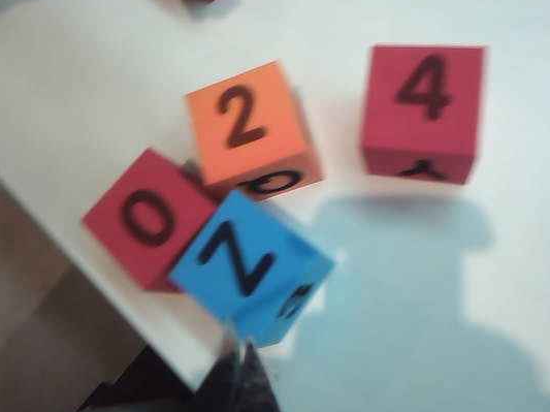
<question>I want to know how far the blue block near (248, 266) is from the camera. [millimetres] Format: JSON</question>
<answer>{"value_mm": 204}</answer>
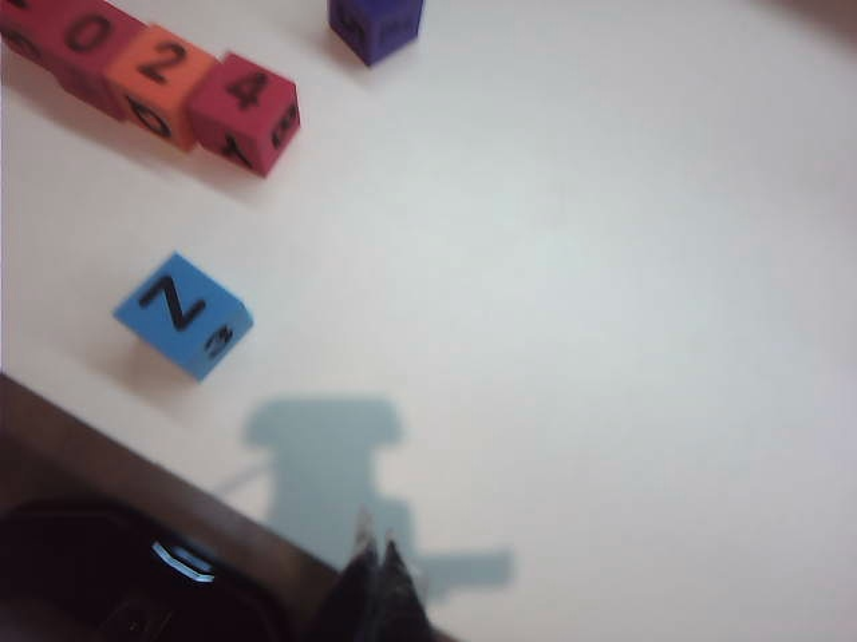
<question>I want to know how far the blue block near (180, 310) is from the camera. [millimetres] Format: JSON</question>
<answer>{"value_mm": 349}</answer>
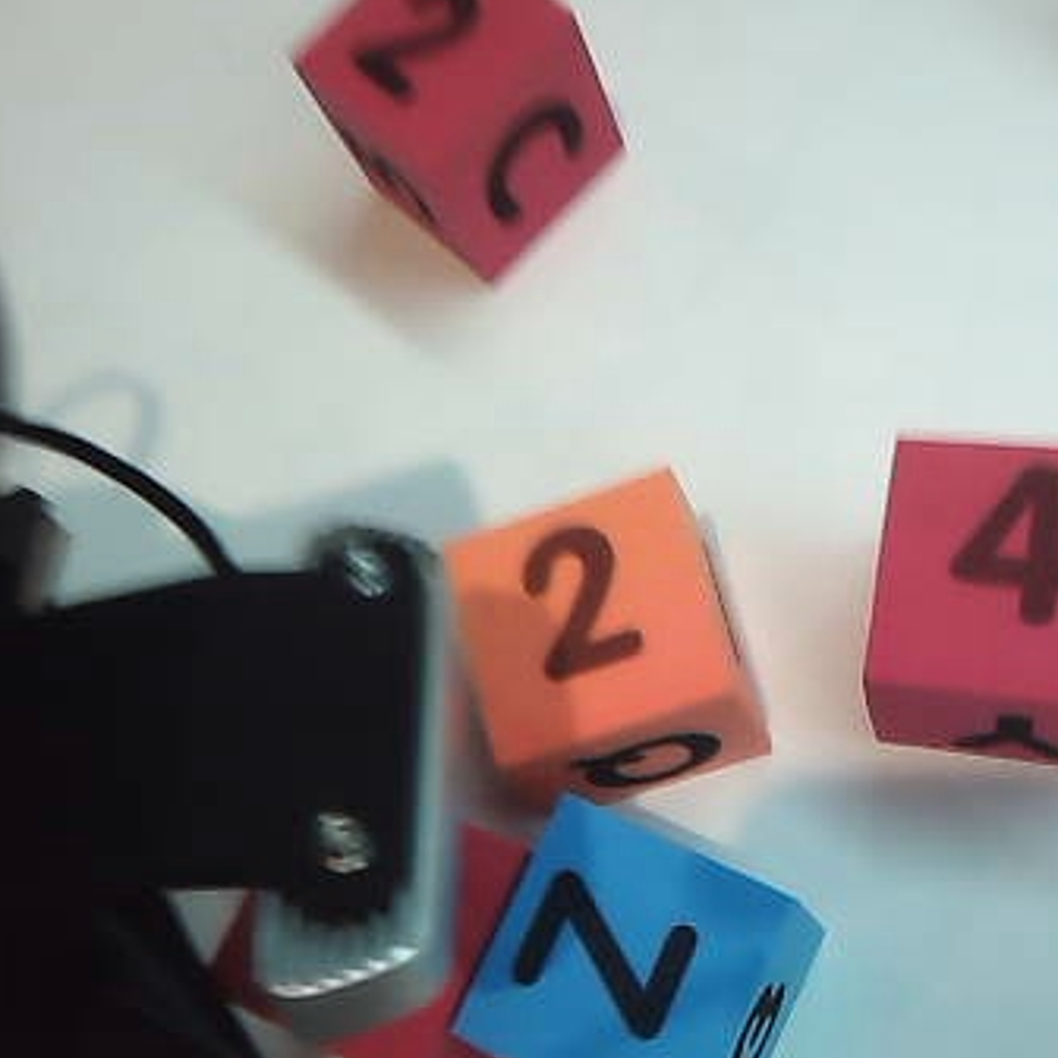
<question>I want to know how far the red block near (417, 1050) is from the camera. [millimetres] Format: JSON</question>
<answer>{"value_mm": 275}</answer>
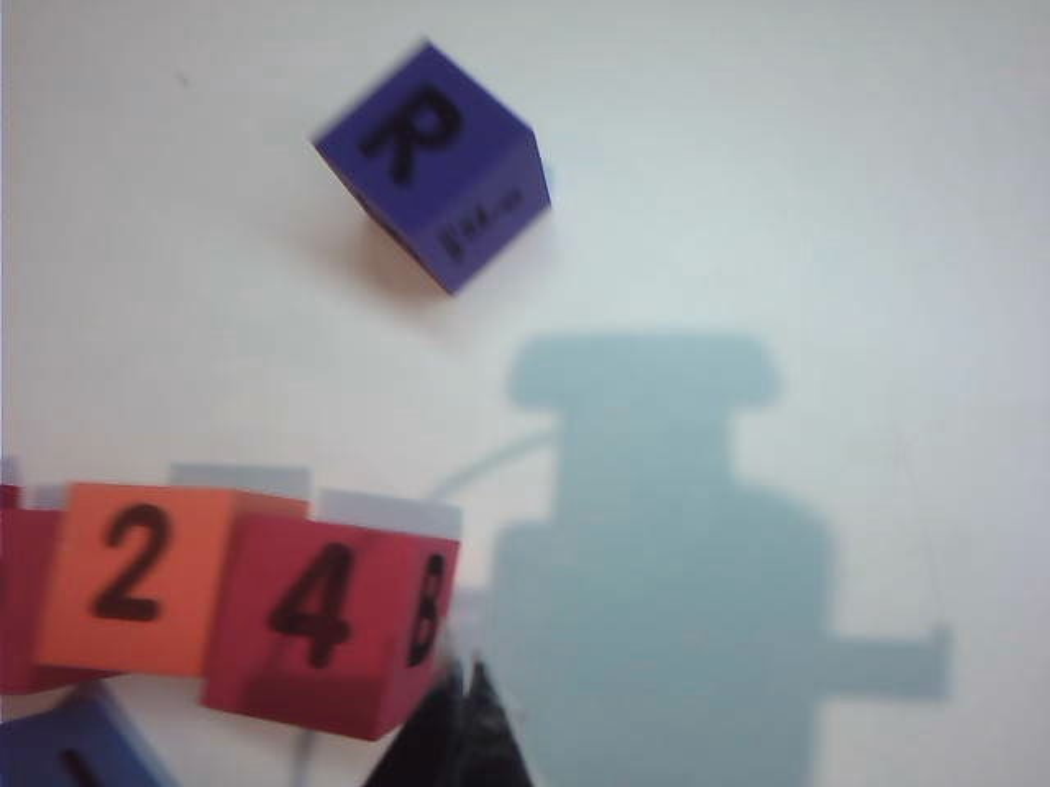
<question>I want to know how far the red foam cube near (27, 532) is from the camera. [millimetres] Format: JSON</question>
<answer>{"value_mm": 216}</answer>
